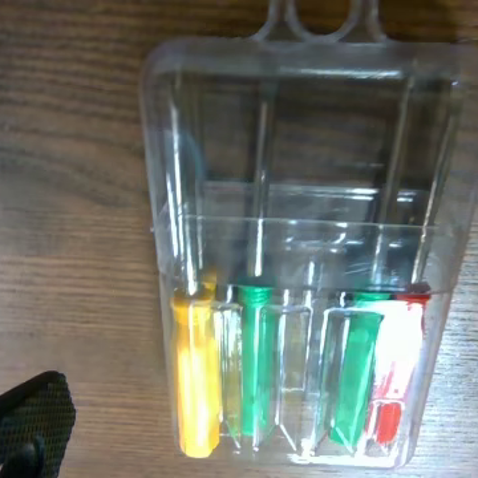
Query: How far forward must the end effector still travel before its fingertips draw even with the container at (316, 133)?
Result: 0.035 meters
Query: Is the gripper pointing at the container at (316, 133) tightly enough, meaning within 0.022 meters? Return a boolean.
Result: false
